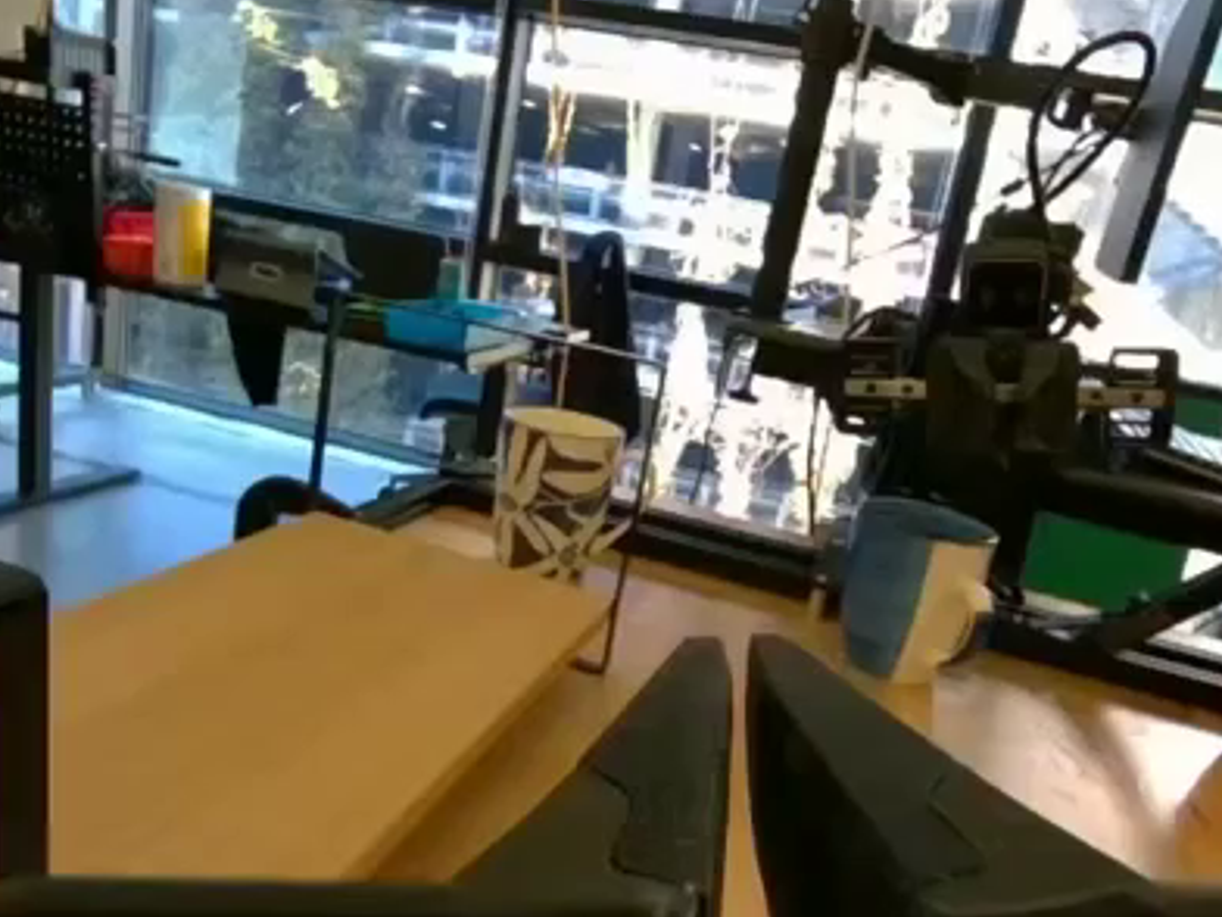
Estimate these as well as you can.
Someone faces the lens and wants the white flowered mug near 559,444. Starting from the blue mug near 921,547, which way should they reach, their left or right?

Right

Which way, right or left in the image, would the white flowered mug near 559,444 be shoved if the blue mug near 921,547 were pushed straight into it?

Left

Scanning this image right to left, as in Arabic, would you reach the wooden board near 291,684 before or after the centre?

After

